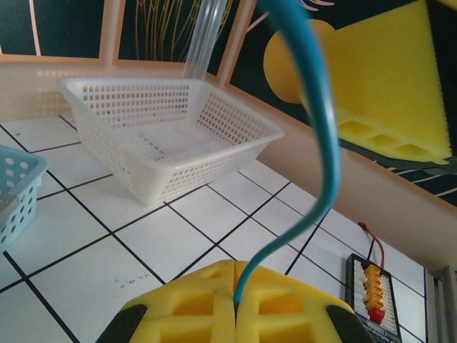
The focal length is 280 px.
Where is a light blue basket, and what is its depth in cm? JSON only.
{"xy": [23, 169], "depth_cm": 30.7}
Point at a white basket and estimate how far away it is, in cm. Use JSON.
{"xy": [167, 135], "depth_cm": 60.1}
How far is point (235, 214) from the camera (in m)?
0.472
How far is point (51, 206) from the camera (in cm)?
35.9
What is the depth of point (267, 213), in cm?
50.7
